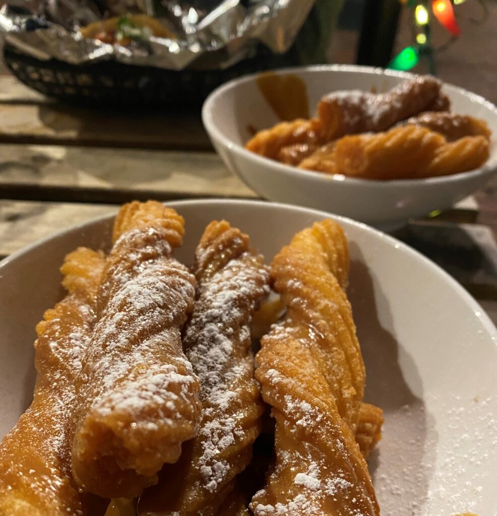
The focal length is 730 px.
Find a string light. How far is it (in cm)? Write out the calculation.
Position in the image: (405, 59)
Endpoints: (388, 67), (418, 52)
Apparent span = sqrt((418 - 388)^2 + (67 - 52)^2) = 34 px
Physical span ≈ 4.0 cm
Distance from the camera = focal length * physical span / apparent span = 730 * 4.0 / 34 = 85.9 cm
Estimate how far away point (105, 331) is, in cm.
40.5
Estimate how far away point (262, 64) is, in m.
0.823
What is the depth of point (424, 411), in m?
0.459
